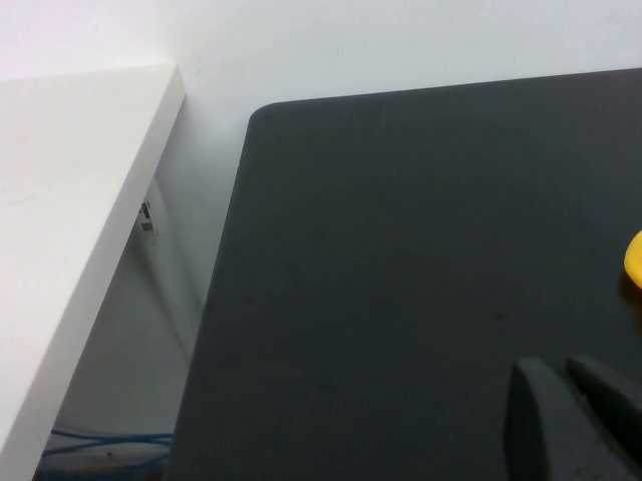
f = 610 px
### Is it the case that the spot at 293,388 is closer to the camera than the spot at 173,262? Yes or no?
yes

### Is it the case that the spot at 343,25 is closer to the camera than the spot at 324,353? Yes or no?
no

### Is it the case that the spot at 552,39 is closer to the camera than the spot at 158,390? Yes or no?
yes

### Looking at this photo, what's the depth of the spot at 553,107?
approx. 65 centimetres

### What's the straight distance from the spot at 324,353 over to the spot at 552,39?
approx. 46 centimetres

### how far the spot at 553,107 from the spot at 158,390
approx. 79 centimetres

